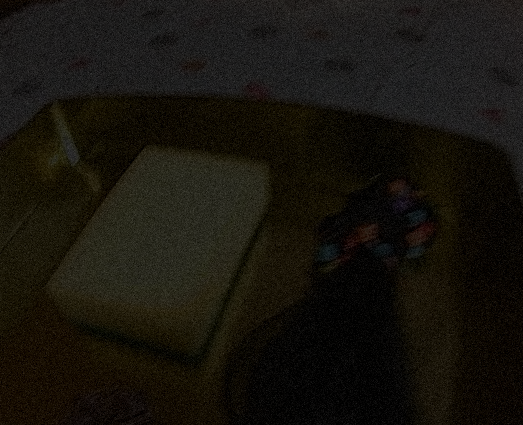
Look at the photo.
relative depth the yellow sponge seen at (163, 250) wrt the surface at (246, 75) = -192 mm
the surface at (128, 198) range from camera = 227 mm
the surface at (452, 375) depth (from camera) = 199 mm
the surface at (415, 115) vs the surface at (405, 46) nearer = the surface at (415, 115)
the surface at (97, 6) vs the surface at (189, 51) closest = the surface at (189, 51)
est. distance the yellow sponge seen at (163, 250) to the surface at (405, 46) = 352 mm
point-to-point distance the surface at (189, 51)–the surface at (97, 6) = 225 mm
